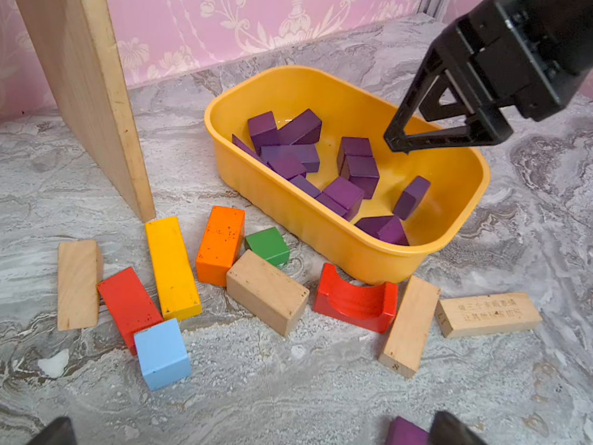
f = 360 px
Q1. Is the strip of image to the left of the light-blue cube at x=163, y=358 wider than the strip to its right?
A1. no

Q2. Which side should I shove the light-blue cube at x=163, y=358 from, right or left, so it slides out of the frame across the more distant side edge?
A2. left

